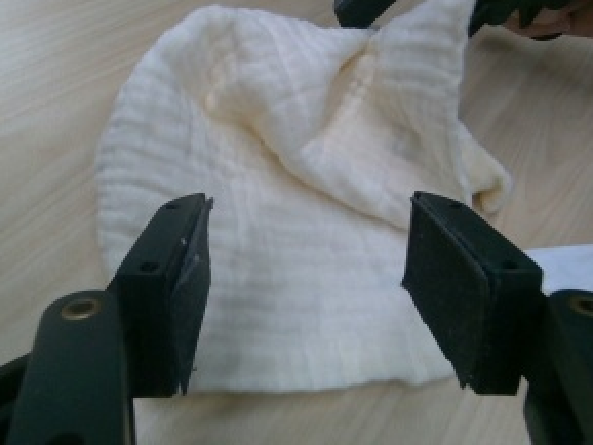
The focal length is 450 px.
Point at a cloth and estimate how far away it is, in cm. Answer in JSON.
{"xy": [286, 115], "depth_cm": 18.8}
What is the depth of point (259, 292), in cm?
16.8
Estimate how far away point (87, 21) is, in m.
0.236
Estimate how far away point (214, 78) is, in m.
0.191
